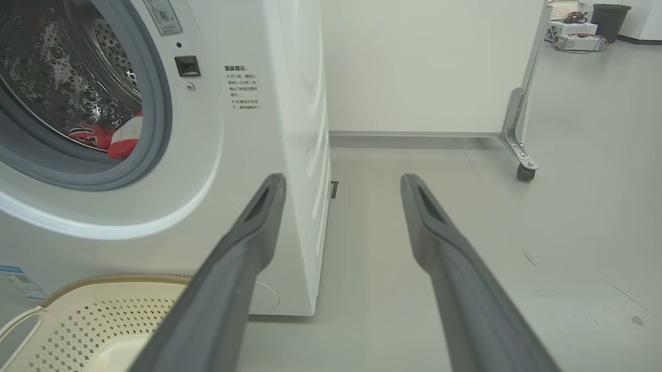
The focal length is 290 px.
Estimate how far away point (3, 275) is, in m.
0.513
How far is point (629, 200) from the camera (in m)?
0.775
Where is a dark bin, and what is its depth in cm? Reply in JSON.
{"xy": [609, 21], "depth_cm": 257.2}
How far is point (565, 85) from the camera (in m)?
1.608
